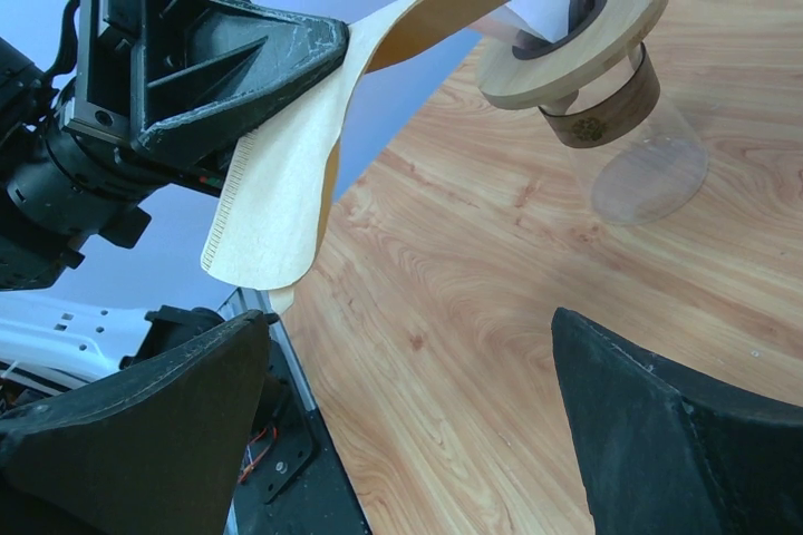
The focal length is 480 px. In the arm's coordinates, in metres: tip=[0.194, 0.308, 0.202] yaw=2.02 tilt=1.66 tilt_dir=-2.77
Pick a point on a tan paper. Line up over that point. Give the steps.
Tan paper: at (268, 231)
Spot straight below the gripper: (622, 505)
Offset right in the image ≈ -0.022 m
Offset up in the image ≈ 0.024 m
Image right, in the arm's axes = (cos(yaw), sin(yaw)) = (cos(2.02), sin(2.02)) = (-0.434, 0.901)
Image up, in the arm's axes = (-sin(yaw), cos(yaw)) = (-0.901, -0.434)
Move = offset right × image right + offset up × image up = -0.022 × (-0.434, 0.901) + 0.024 × (-0.901, -0.434) = (-0.012, -0.030) m
Target = tip + move = (0.194, 0.308) + (-0.012, -0.030) = (0.182, 0.278) m
Distance to move = √((-0.012)² + (-0.030)²) = 0.032 m
Lined up already (within 0.02 m)? 0.032 ≥ 0.02, so no
